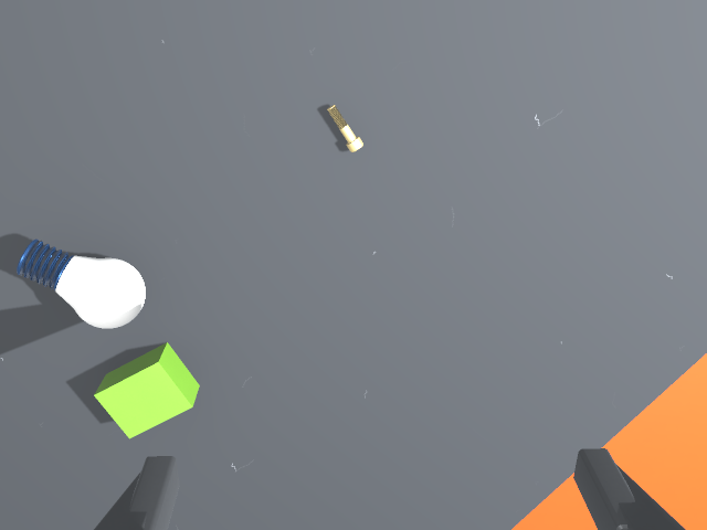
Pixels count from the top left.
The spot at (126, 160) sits 0.269 m from the camera.
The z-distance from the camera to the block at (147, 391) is 0.290 m.
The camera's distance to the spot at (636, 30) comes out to 0.258 m.
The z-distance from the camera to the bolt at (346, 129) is 0.263 m.
